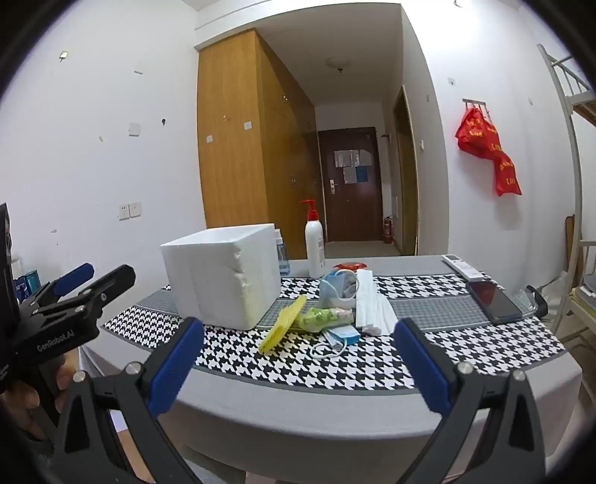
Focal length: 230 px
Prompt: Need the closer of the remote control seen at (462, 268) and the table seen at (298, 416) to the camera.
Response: It's the table.

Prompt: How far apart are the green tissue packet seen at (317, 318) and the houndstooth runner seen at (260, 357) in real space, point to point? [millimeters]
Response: Close to 105 mm.

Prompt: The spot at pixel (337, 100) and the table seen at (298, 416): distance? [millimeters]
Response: I'd say 4327 mm.

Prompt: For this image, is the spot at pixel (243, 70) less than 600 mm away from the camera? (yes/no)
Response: no

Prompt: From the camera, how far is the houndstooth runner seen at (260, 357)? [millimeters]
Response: Close to 309 mm.

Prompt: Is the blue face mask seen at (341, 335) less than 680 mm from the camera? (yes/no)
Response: yes

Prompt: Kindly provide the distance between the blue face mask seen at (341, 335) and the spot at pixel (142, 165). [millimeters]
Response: Around 1513 mm, point to point.

